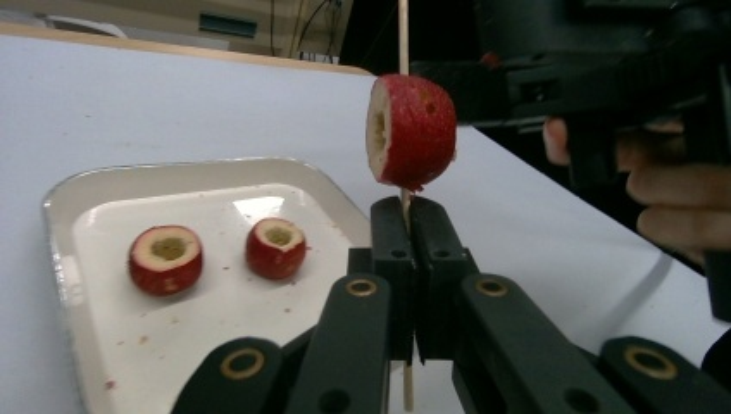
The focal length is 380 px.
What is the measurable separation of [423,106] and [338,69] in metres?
0.569

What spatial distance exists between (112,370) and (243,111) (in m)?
0.250

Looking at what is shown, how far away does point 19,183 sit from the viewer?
0.190m

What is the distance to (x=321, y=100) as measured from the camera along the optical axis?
1.383ft

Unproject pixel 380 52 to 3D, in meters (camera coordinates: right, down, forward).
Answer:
(0.052, -0.570, 1.377)

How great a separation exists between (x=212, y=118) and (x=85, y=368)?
228 mm

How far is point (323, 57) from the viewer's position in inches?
65.12

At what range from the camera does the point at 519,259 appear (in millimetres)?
288

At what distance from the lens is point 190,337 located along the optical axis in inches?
5.99

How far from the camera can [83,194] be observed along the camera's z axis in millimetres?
183

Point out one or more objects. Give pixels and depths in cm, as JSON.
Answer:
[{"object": "white tray", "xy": [59, 214], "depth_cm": 16.9}]

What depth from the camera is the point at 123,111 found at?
0.894 ft

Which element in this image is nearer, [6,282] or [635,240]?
[6,282]

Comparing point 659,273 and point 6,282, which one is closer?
point 6,282

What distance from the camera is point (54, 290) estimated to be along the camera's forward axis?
0.499 ft

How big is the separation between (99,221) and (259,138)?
0.144 meters

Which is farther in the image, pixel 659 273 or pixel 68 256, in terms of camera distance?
pixel 659 273

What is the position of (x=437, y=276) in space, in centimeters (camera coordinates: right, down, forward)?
(1.4, 1.4, 7.4)
